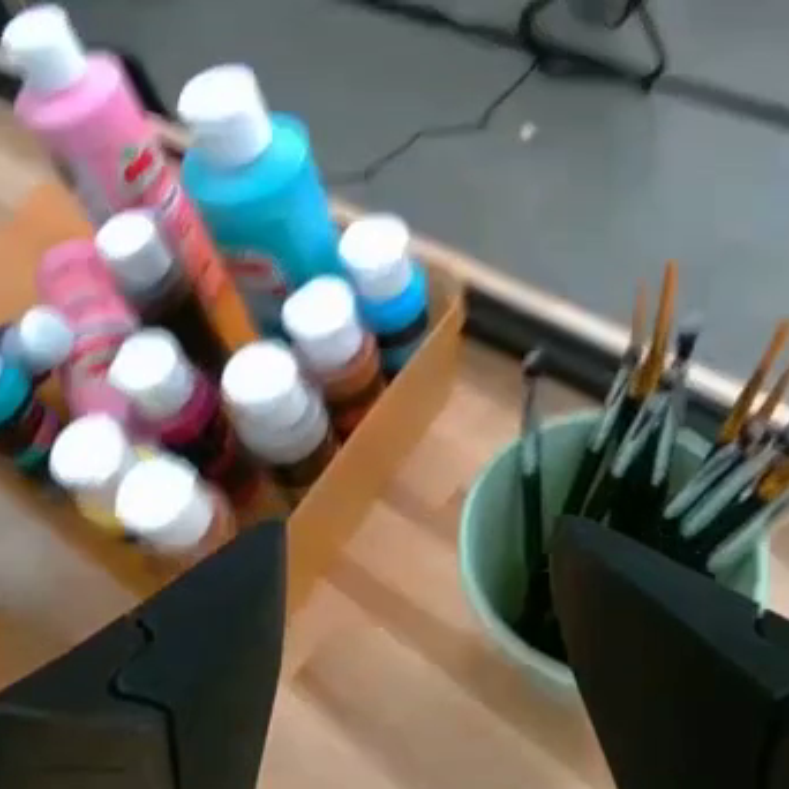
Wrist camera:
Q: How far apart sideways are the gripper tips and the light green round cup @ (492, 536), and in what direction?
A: Right: 3.0 cm.
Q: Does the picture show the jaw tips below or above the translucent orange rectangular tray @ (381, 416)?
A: Below.
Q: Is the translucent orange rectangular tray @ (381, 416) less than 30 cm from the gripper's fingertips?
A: Yes.
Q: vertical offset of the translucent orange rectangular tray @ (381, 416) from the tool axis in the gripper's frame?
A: Down: 5.2 cm.
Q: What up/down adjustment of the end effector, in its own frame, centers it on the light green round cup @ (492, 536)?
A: Down: 6.2 cm.
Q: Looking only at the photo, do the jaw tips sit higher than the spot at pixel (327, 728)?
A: Yes.
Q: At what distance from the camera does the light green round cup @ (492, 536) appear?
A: Approximately 23.2 cm.
